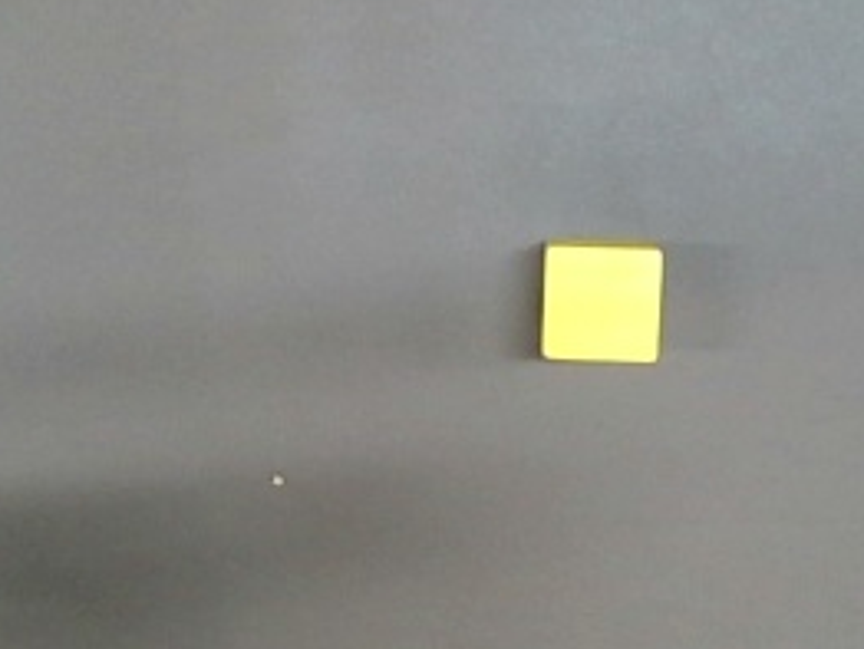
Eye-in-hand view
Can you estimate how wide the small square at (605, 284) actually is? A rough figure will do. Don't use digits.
five centimetres
